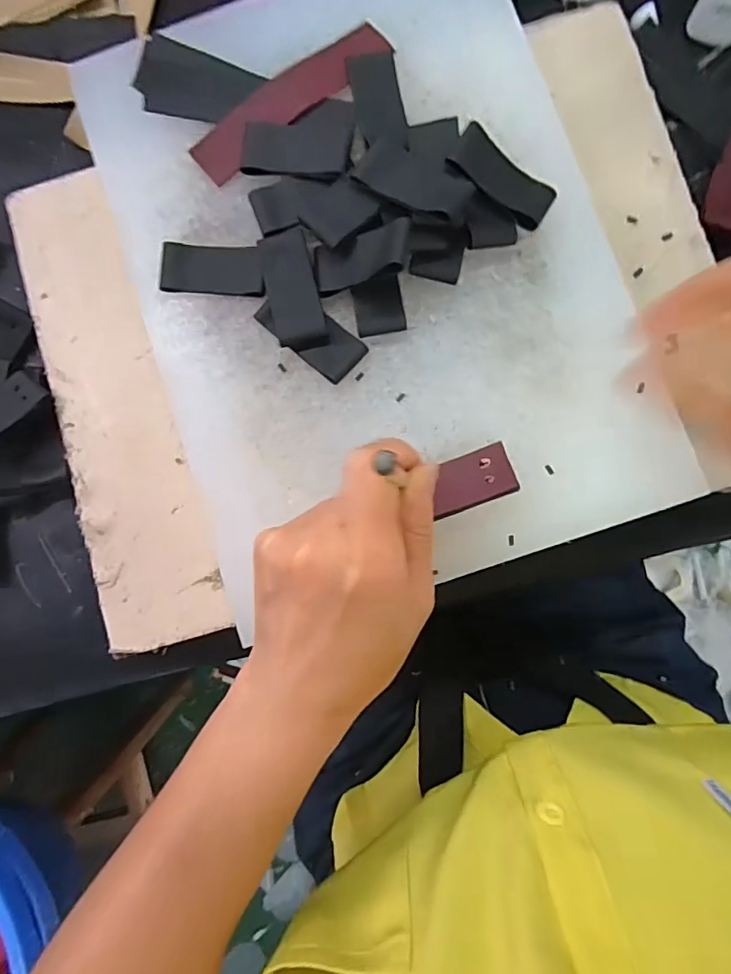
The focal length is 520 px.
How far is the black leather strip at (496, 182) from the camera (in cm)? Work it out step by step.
Edges: (458, 140), (545, 215)
Real span ≈ 6.1 cm
Span in the image = √((545 - 458)² + (215 - 140)²) = 115 px
Distance from the camera = focal length · real span / span in the image = 520 · 6.1 / 115 = 27.6 cm
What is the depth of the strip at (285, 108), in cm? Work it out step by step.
Edges: (201, 168), (375, 28)
Real span ≈ 12.7 cm
Span in the image = √((375 - 201)² + (168 - 28)²) = 223 px
Distance from the camera = focal length · real span / span in the image = 520 · 12.7 / 223 = 29.6 cm
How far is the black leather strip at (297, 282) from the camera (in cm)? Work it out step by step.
Edges: (277, 234), (304, 348)
Real span ≈ 6.3 cm
Span in the image = √((304 - 277)² + (348 - 234)²) = 117 px
Distance from the camera = focal length · real span / span in the image = 520 · 6.3 / 117 = 28.0 cm
